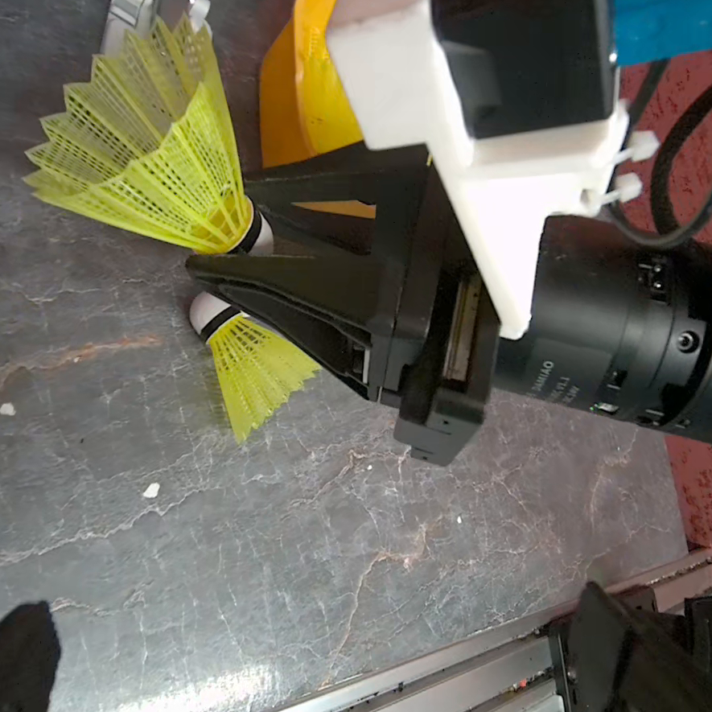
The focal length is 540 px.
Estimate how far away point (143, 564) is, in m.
0.274
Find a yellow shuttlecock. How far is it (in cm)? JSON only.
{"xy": [261, 368], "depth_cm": 31.3}
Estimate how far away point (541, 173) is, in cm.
10.4
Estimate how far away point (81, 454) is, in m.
0.268
